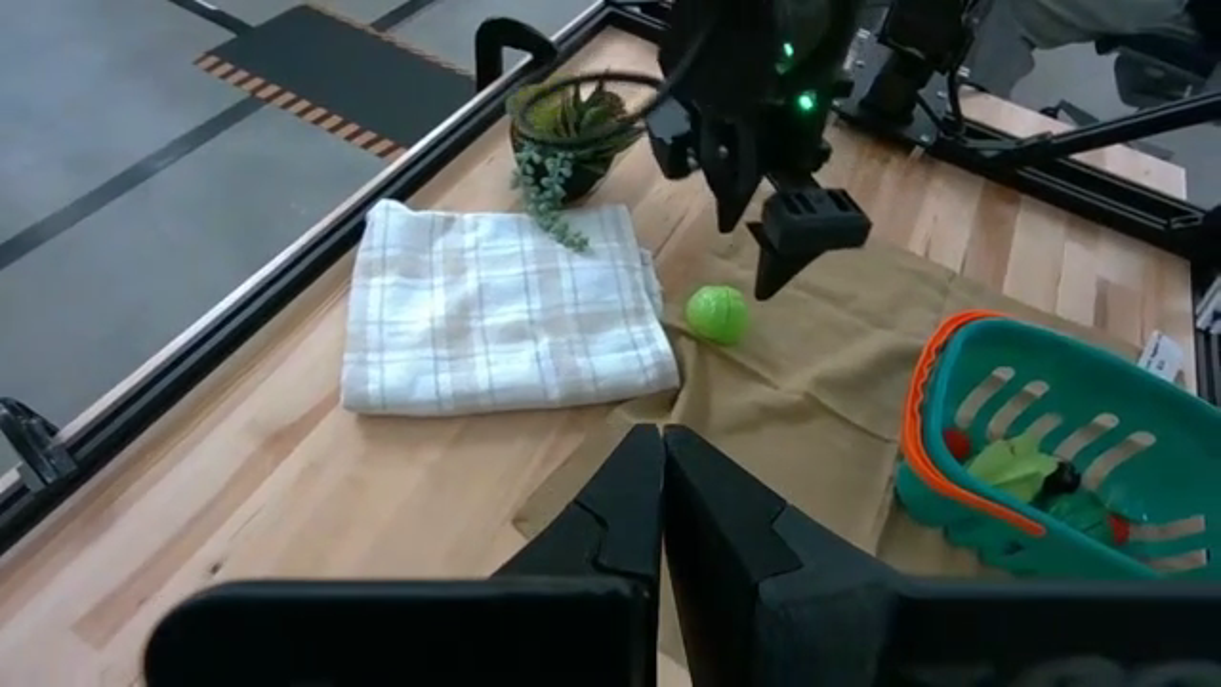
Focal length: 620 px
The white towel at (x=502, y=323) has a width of 0.24 meters.
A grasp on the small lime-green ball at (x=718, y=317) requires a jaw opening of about 0.05 meters.
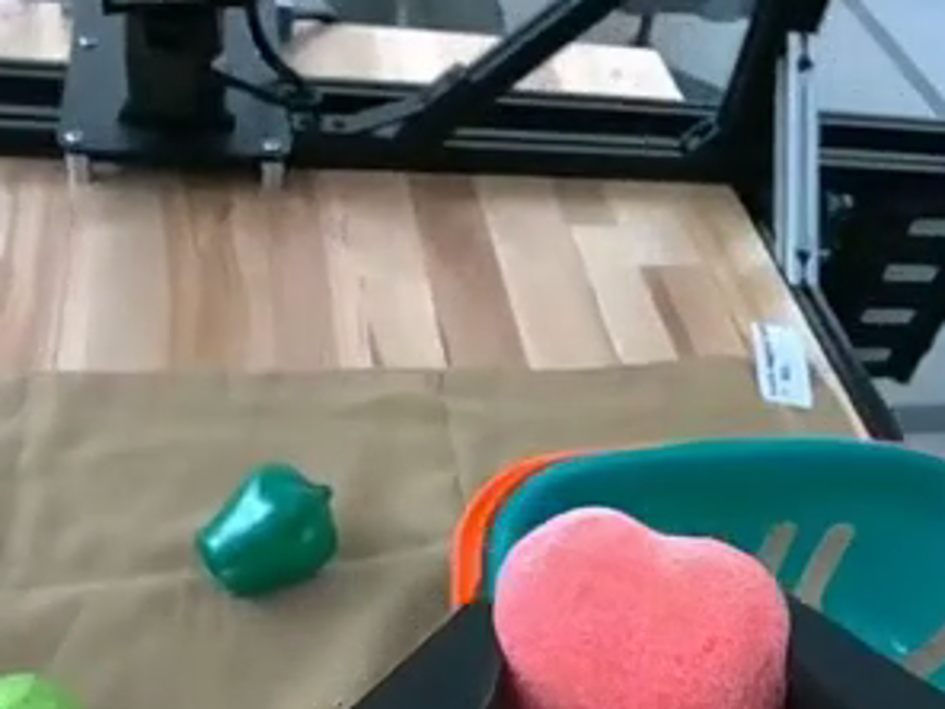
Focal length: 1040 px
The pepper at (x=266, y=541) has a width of 0.05 meters.
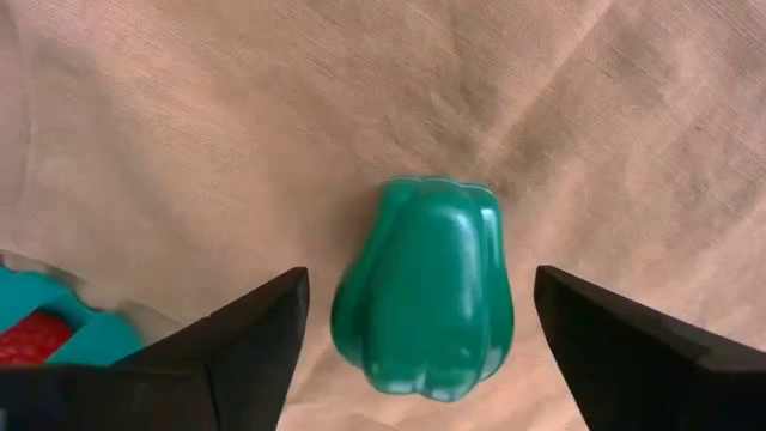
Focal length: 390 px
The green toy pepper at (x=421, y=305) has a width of 0.04 meters.
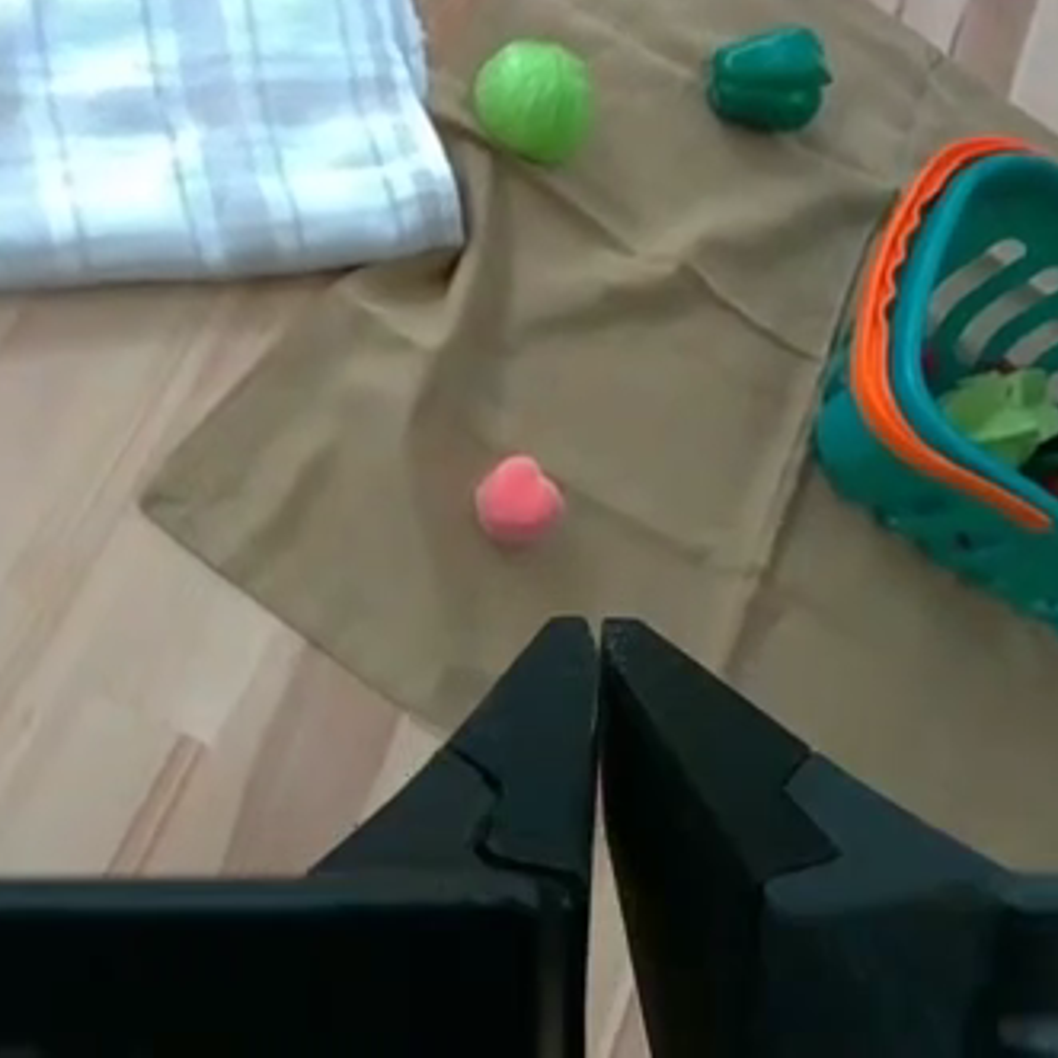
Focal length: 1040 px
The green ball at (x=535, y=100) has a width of 0.05 meters.
